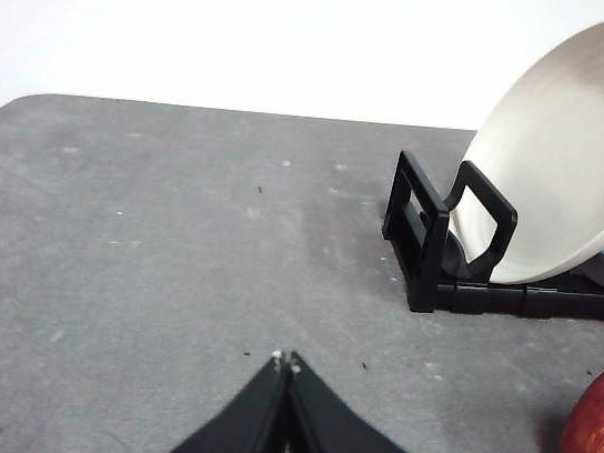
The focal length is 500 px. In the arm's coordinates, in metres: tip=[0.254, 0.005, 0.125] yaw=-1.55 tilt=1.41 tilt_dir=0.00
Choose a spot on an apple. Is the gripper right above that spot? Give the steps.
Apple: at (602, 439)
Where the gripper would land: below the picture
Gap right in the picture ≈ 0.139 m
Gap up in the picture ≈ 0.045 m
Picture right, in the arm's axes = (cos(yaw), sin(yaw)) = (cos(-1.55), sin(-1.55)) = (0.021, -1.000)
Picture up, in the arm's axes = (-sin(yaw), cos(yaw)) = (1.000, 0.021)
Move = gap right × picture right + gap up × picture up = 0.139 × (0.021, -1.000) + 0.045 × (1.000, 0.021) = (0.048, -0.138) m
Goal = tip + move = (0.254, 0.005) + (0.048, -0.138) = (0.302, -0.133) m
Distance to move = √(0.048² + (-0.138)²) = 0.146 m
Lined up (within 0.02 m)? 0.146 ≥ 0.02, so no
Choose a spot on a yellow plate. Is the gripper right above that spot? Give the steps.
Yellow plate: at (562, 168)
Where the gripper would land: below the picture
Gap right in the picture ≈ 0.212 m
Gap up in the picture ≈ 0.269 m
Picture right, in the arm's axes = (cos(yaw), sin(yaw)) = (cos(-1.55), sin(-1.55)) = (0.021, -1.000)
Picture up, in the arm's axes = (-sin(yaw), cos(yaw)) = (1.000, 0.021)
Move = gap right × picture right + gap up × picture up = 0.212 × (0.021, -1.000) + 0.269 × (1.000, 0.021) = (0.273, -0.206) m
Goal = tip + move = (0.254, 0.005) + (0.273, -0.206) = (0.527, -0.201) m
Distance to move = √(0.273² + (-0.206)²) = 0.342 m
Lined up (within 0.02 m)? 0.342 ≥ 0.02, so no
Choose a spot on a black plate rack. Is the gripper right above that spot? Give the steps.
Black plate rack: at (433, 239)
Where the gripper would land: below the picture
Gap right in the picture ≈ 0.105 m
Gap up in the picture ≈ 0.203 m
Picture right, in the arm's axes = (cos(yaw), sin(yaw)) = (cos(-1.55), sin(-1.55)) = (0.021, -1.000)
Picture up, in the arm's axes = (-sin(yaw), cos(yaw)) = (1.000, 0.021)
Move = gap right × picture right + gap up × picture up = 0.105 × (0.021, -1.000) + 0.203 × (1.000, 0.021) = (0.205, -0.101) m
Goal = tip + move = (0.254, 0.005) + (0.205, -0.101) = (0.459, -0.096) m
Distance to move = √(0.205² + (-0.101)²) = 0.229 m
Lined up (within 0.02 m)? 0.229 ≥ 0.02, so no
